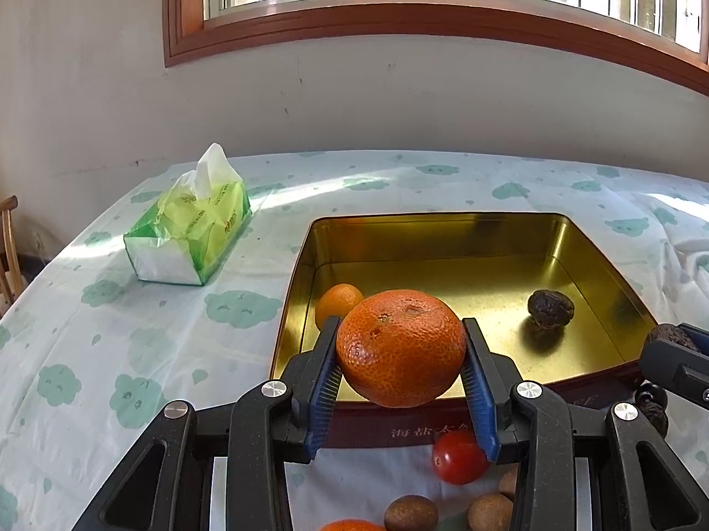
- the large dimpled orange seen at 399,344 grip opening: 1.5 inches
- straight-line distance the small orange fruit seen at 339,297 to the large dimpled orange seen at 399,344: 5.4 inches
- the large dimpled orange seen at 399,344 or the small orange fruit seen at 339,297 farther away: The small orange fruit
